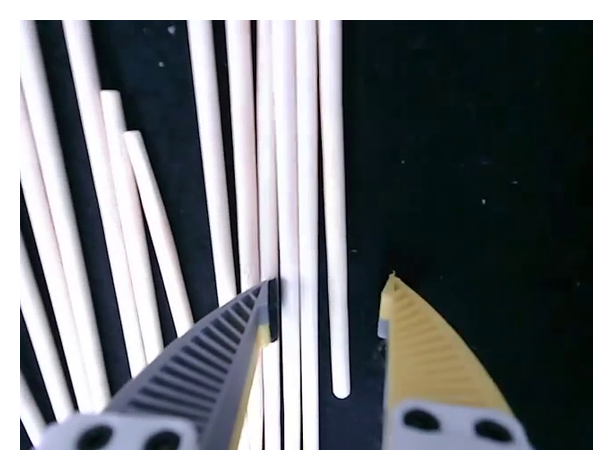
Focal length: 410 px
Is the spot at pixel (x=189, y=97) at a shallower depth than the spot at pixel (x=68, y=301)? yes
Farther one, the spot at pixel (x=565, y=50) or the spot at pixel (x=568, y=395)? The farther one is the spot at pixel (x=568, y=395).
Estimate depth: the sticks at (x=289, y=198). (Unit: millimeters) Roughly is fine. It's roughly 113 mm from the lens.
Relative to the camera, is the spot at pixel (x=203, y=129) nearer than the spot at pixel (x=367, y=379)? yes
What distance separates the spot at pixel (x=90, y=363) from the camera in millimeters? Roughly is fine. Close to 136 mm.
